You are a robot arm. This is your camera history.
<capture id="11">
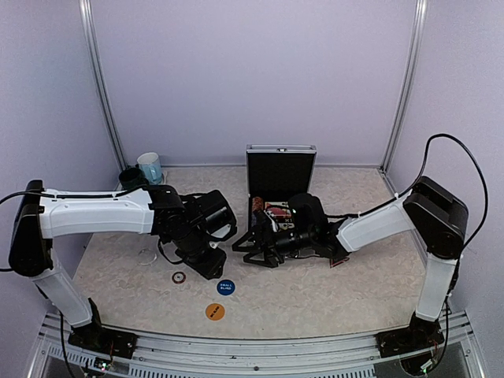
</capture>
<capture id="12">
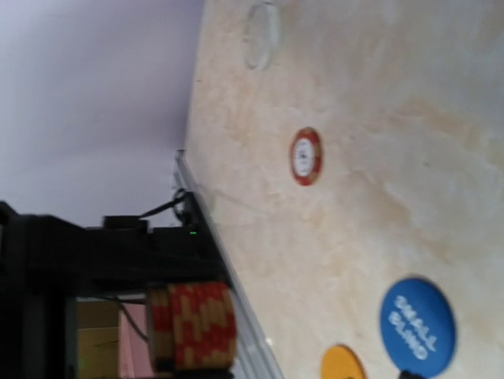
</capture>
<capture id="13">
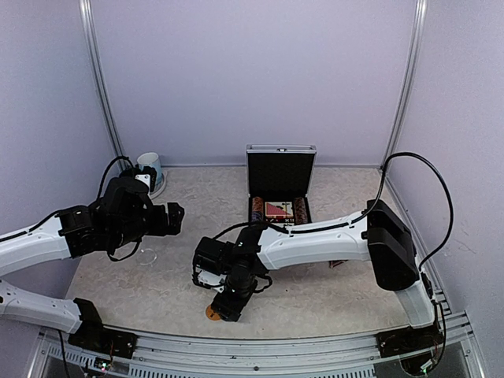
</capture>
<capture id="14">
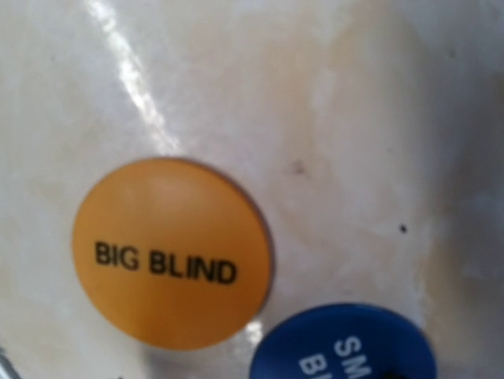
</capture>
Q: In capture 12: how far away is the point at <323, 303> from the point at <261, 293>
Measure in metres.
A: 0.103
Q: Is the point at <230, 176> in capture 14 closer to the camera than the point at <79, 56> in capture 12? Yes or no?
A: yes
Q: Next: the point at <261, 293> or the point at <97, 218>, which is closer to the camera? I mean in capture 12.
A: point at <261, 293>
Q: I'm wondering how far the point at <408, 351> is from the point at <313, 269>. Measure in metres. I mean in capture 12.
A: 0.098
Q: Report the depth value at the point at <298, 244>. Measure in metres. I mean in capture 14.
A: 0.090
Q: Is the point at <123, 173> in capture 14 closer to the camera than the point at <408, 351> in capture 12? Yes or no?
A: yes
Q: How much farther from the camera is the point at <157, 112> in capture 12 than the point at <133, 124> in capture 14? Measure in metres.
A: 0.536
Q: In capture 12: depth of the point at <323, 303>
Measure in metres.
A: 0.255
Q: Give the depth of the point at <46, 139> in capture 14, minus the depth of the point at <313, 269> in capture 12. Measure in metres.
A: -0.177
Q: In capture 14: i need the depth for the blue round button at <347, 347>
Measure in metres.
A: 0.092
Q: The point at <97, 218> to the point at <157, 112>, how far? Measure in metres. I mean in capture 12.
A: 0.236
